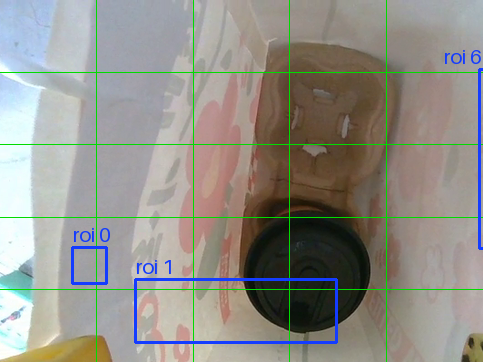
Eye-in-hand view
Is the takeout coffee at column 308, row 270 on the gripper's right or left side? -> right
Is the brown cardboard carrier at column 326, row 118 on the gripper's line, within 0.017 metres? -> no
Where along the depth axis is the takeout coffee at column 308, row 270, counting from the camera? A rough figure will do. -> 0.24 metres
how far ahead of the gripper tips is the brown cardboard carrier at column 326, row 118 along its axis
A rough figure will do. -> 0.26 metres
